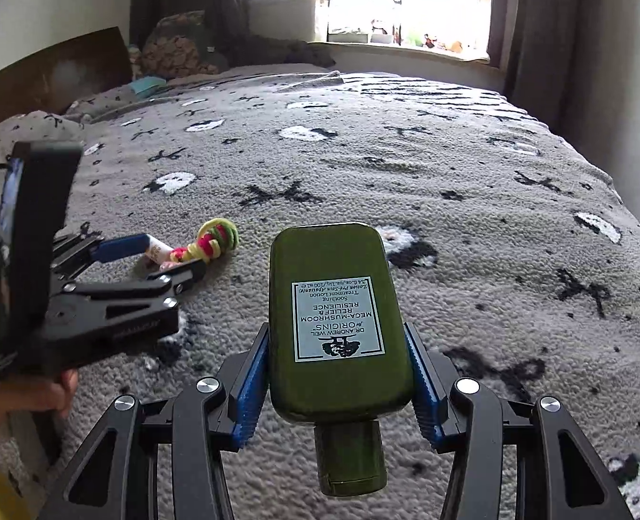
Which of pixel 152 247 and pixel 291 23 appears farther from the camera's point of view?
pixel 291 23

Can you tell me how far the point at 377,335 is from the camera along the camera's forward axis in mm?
95

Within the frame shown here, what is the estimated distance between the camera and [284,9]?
114.0 cm

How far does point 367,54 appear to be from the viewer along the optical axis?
1236 millimetres

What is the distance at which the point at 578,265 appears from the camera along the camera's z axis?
0.739 feet

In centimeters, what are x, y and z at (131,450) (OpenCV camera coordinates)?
(-4.6, 4.6, 4.9)

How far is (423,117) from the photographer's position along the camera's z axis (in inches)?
20.48

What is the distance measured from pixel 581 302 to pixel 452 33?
2219 mm

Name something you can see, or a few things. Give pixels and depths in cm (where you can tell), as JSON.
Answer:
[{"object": "wooden headboard", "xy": [45, 74]}, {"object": "dark green lotion bottle", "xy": [336, 321], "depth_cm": 9.9}, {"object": "toy", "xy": [207, 243], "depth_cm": 24.0}, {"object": "grey patterned blanket", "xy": [479, 231], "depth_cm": 26.9}]

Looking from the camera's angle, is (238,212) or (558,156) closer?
(238,212)

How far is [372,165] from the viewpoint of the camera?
1.224 feet

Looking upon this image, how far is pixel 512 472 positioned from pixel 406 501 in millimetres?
69

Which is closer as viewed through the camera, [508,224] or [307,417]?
[307,417]

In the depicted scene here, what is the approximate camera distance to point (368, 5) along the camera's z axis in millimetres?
1436

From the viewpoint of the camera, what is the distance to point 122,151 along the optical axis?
1.709ft

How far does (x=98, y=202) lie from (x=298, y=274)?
44.5 centimetres

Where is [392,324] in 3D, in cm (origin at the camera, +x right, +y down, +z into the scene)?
(2.5, 2.2, 9.7)

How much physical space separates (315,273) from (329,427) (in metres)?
0.06
